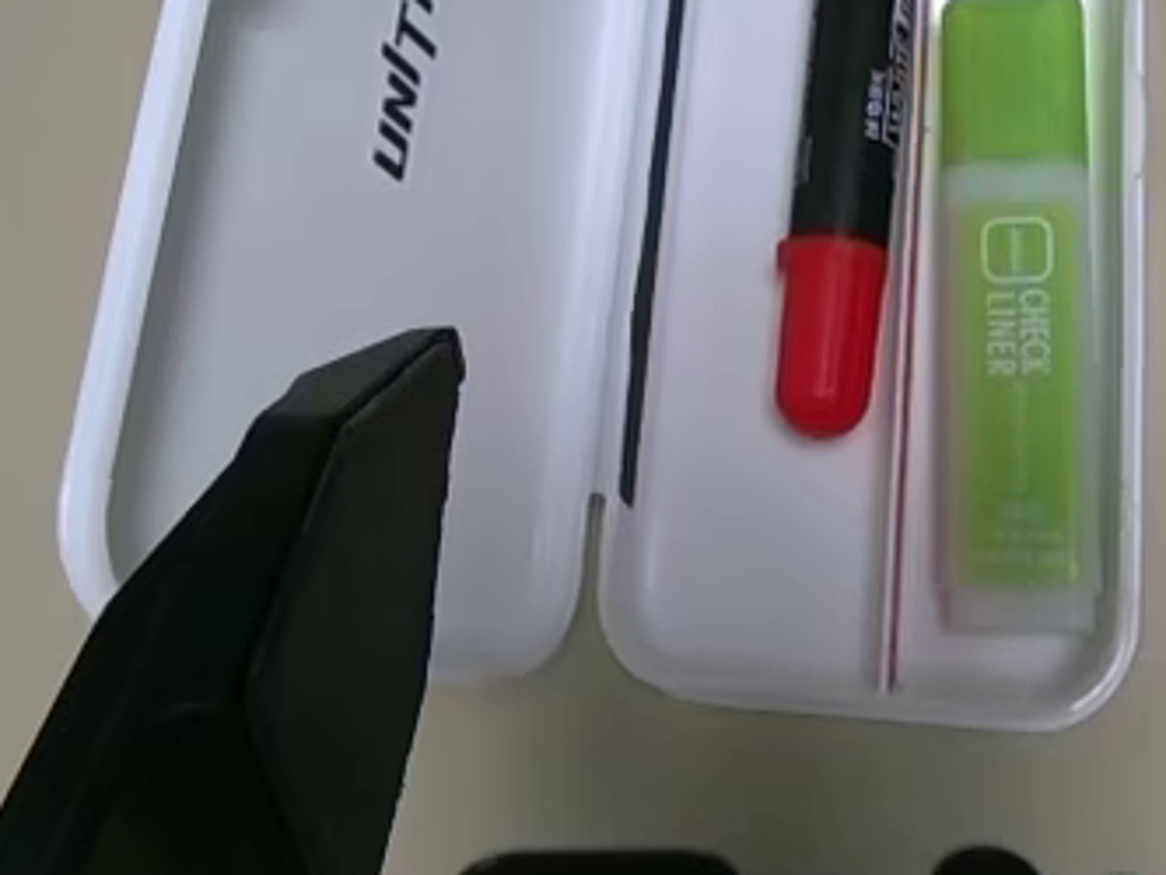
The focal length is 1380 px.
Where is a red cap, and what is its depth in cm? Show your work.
Position in the image: (831, 274)
Edge pixels: (829, 436), (835, 236)
Size in the image = √((835 − 829)² + (436 − 236)²) = 200 px
Actual size ≈ 3.5 cm
Distance = focal length × actual size / size in the image = 1380 × 3.5 / 200 = 24.1 cm
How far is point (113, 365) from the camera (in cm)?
17.0
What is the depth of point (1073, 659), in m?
0.227
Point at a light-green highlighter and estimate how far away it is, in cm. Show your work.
Position in the image: (1017, 530)
Edge pixels: (944, 312), (1092, 311)
Size in the image = √((1092 − 944)² + (312 − 311)²) = 148 px
Actual size ≈ 2.4 cm
Distance = focal length × actual size / size in the image = 1380 × 2.4 / 148 = 22.4 cm
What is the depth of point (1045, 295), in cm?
22.9
